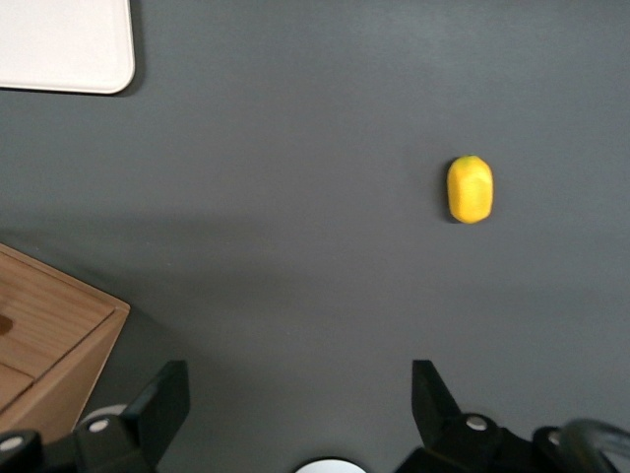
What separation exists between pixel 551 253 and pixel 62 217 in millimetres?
646

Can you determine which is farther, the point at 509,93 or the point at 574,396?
the point at 574,396

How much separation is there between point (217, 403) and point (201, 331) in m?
0.126

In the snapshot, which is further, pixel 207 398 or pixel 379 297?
pixel 207 398

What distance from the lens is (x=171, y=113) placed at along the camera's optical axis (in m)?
0.446

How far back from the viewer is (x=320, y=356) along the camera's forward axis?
0.551 meters

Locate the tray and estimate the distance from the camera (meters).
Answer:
(69, 49), 0.420 meters

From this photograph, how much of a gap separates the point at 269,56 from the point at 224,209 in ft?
0.620

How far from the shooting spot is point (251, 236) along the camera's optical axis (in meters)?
0.495

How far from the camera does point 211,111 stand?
446mm

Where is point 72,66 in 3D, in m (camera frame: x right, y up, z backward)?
(-0.280, 0.193, -0.425)

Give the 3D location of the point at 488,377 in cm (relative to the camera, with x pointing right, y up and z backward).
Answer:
(25.4, -21.3, -56.8)

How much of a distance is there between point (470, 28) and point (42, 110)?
0.504m

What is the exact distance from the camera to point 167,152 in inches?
18.12

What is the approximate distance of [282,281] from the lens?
51.4 cm

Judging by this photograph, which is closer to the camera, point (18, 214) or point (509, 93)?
point (509, 93)

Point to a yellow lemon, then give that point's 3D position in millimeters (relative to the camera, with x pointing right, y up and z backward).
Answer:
[469, 188], at (171, 55, -434)

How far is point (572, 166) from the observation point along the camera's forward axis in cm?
47.3

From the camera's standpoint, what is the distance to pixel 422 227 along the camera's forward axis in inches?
19.45

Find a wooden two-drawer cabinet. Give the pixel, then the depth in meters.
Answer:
(45, 330), 0.412 meters
